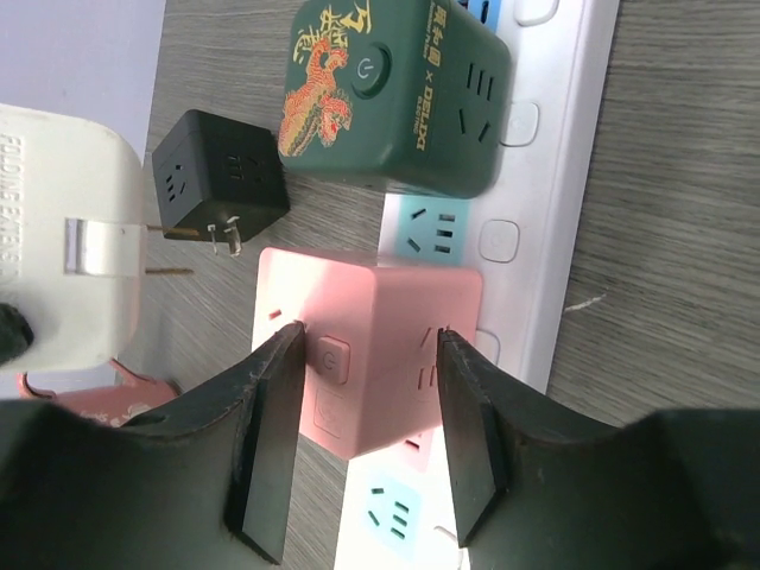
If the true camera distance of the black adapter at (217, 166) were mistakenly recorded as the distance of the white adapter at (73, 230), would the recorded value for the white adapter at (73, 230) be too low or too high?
Too high
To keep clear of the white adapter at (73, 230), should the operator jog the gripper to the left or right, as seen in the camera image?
Right
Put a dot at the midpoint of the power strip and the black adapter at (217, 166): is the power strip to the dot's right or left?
Right
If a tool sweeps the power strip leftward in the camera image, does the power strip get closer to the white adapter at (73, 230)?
Yes
